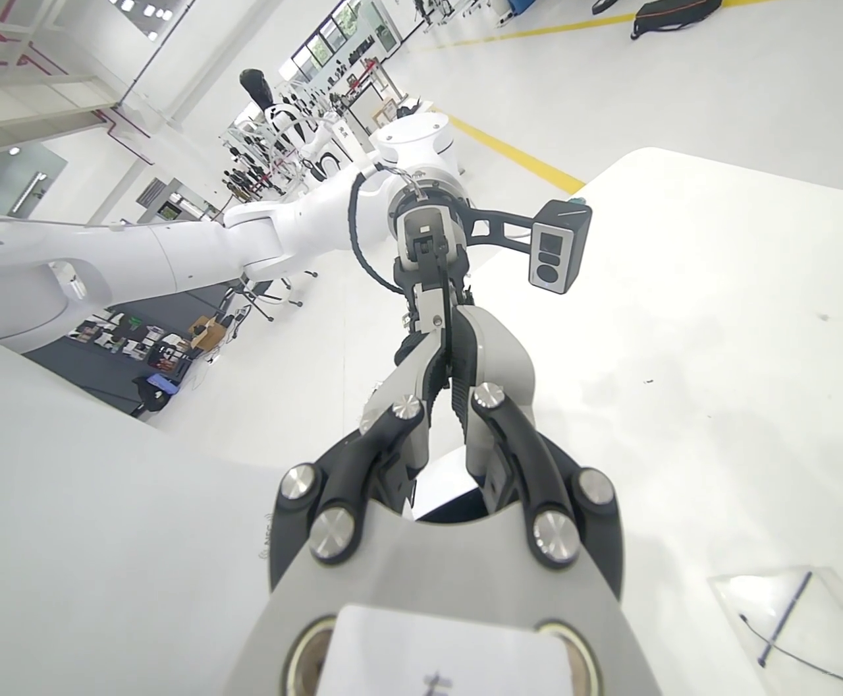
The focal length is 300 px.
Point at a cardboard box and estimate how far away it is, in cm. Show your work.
Position in the image: (209, 339)
Opposite edges: (193, 347), (215, 322)
Apparent size = sqrt((215 - 193)^2 + (347 - 322)^2) = 33 px
Physical size ≈ 43.9 cm
Depth = focal length * physical size / apparent size = 300 * 43.9 / 33 = 399.1 cm
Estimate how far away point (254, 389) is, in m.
2.74
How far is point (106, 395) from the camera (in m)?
3.67
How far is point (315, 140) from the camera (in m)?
2.51
